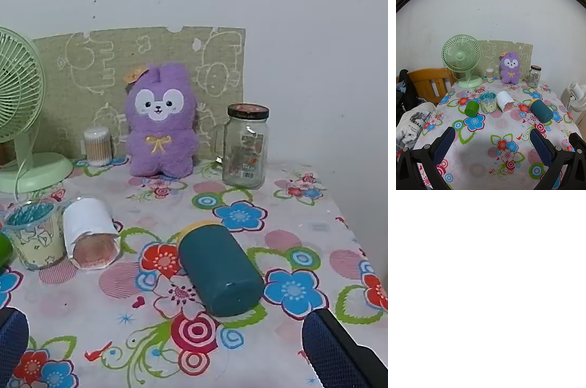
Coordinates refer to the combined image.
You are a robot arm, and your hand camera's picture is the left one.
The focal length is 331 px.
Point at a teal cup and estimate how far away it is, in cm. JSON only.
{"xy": [221, 272], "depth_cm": 31.7}
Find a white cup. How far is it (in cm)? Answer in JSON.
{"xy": [90, 239], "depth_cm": 38.1}
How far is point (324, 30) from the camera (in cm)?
53.8
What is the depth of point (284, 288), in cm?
36.0
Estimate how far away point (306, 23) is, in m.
0.54
